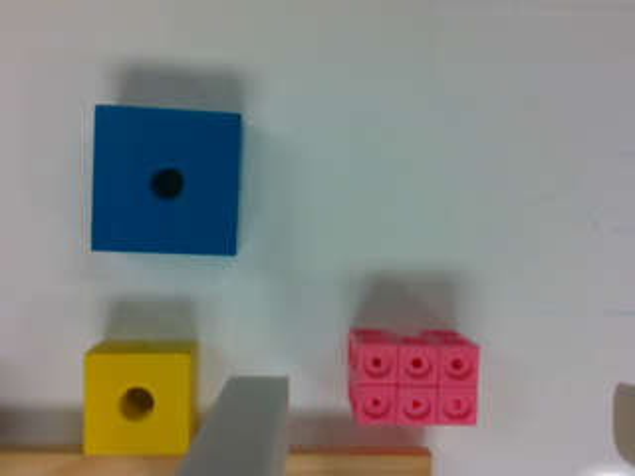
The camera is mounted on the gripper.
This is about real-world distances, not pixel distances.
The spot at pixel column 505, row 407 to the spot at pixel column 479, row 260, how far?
About 8.3 centimetres.
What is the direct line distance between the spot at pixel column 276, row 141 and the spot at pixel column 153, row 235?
About 8.2 centimetres.
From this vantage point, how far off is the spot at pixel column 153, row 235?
About 29.6 centimetres.
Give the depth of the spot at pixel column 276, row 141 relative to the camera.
About 32.5 centimetres.
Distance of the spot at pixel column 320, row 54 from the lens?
About 32.4 centimetres.
